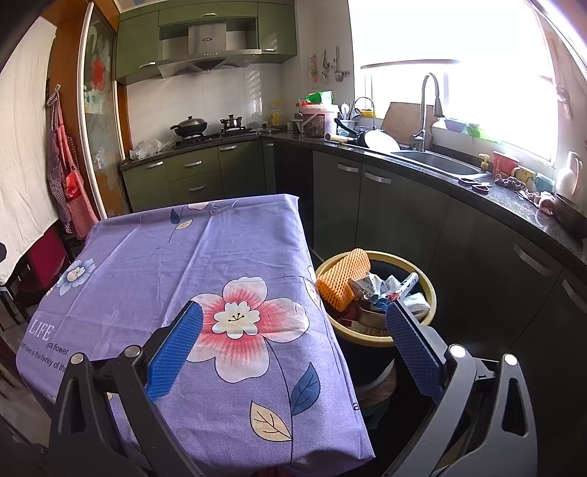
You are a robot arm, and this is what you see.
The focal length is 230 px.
the depth at the worktop at x=153, y=264? Reply in plain English.
Roughly 0.381 m.
Need the closer of the white tube at x=407, y=283 and the green cabinets at x=400, y=209 to the camera. Reply in plain English.
Should be the white tube.
distance camera the point at x=428, y=296
Reply in plain English.
Close to 0.342 m.
Give me the depth of the point at x=162, y=108. Reply in plain English.
Depth: 1.713 m.
Give the 3D distance separating the white tube at x=407, y=283 and the green cabinets at x=400, y=209. Reply in plain English.
Estimated: 0.430 m.
